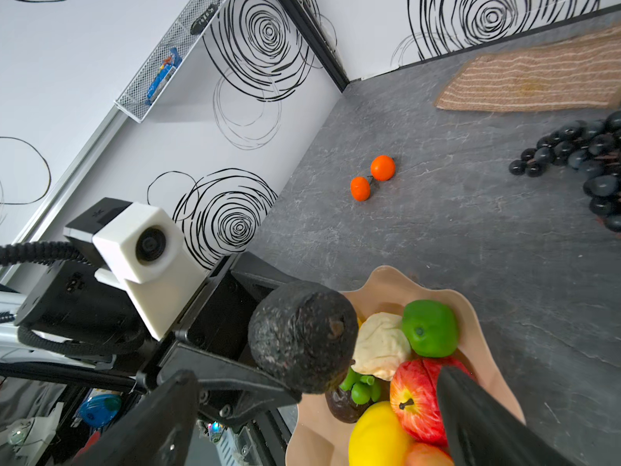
(1) If the camera rolled a full turn around its lens axis, which side of the image would the apple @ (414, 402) be on, right or left?
Solution: Right.
(2) If the gripper is at the image centre, which way, left or right, must it move in the image to reach the apple?
Solution: Right.
